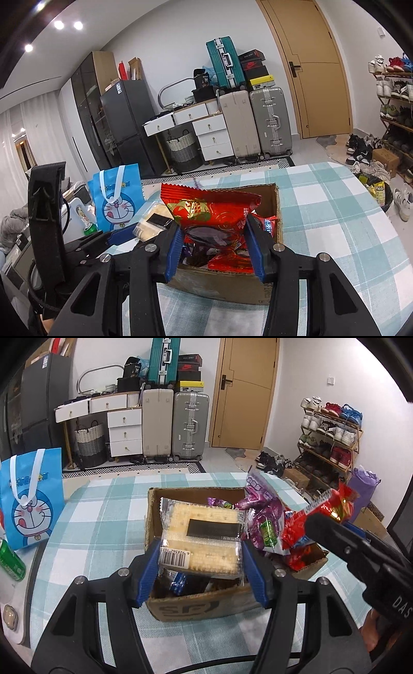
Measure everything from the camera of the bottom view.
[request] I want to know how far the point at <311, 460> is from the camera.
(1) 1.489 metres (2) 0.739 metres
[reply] 1
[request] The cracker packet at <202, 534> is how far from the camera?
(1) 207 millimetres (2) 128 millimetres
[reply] 2
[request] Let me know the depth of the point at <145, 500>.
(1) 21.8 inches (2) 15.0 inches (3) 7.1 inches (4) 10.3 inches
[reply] 2
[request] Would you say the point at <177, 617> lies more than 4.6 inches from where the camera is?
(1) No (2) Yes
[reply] 2
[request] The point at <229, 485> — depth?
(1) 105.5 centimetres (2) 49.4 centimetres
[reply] 2
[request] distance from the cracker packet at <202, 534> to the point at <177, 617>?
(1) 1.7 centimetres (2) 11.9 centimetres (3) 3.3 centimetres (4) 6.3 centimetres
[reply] 2
